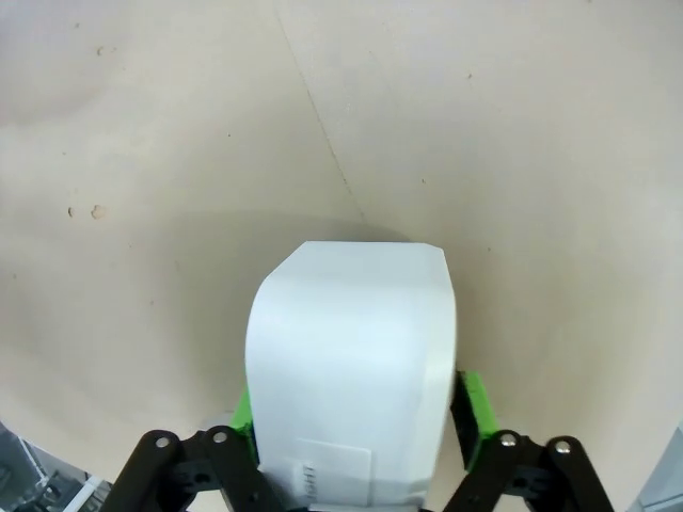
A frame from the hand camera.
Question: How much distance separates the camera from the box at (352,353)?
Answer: 7.8 cm.

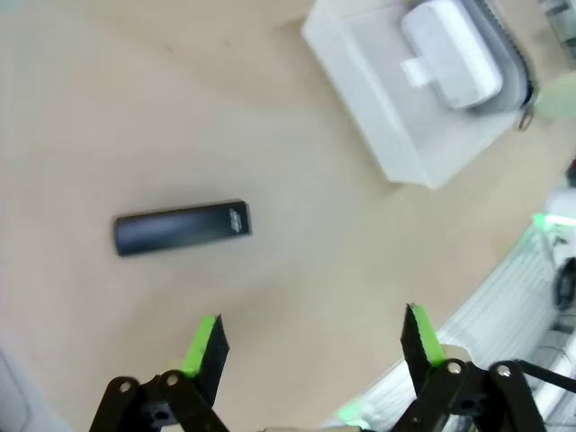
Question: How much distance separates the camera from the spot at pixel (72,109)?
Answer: 25.1 cm.

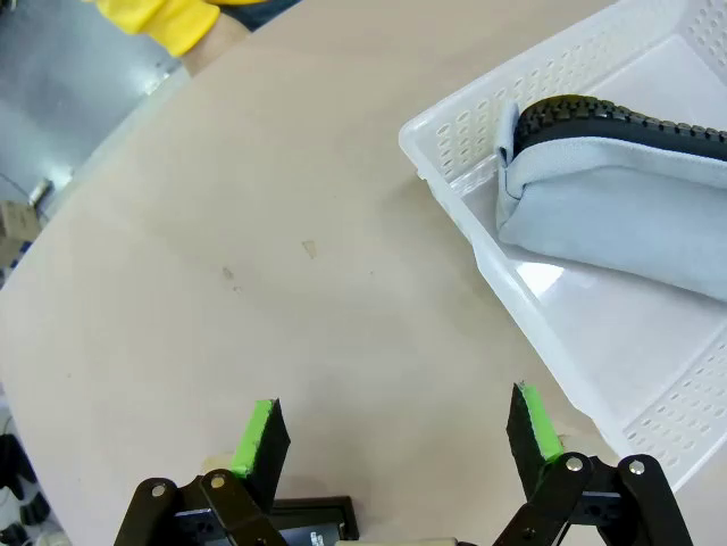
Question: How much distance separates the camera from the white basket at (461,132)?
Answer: 19.8 cm.

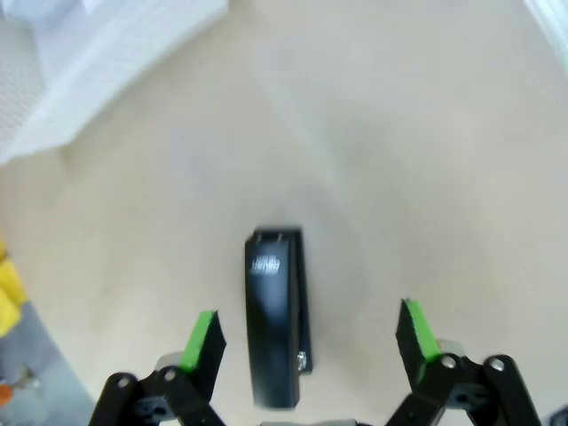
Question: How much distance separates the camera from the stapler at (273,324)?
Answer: 17.8 cm.

